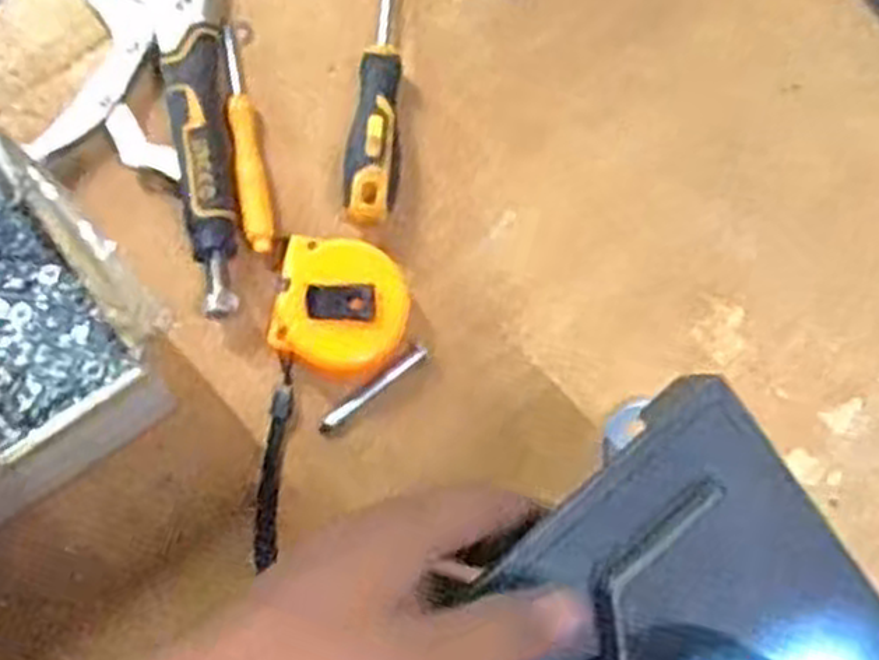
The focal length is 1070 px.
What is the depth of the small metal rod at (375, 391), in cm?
53.2
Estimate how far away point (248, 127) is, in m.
0.556
